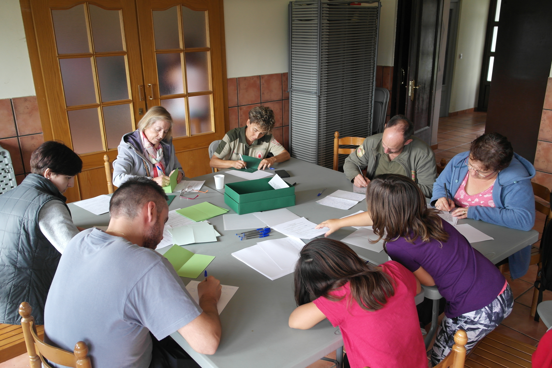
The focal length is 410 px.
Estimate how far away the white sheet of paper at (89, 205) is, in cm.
258.6
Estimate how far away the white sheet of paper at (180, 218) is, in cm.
232.6
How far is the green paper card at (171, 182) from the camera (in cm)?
280.1
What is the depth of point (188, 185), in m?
2.91
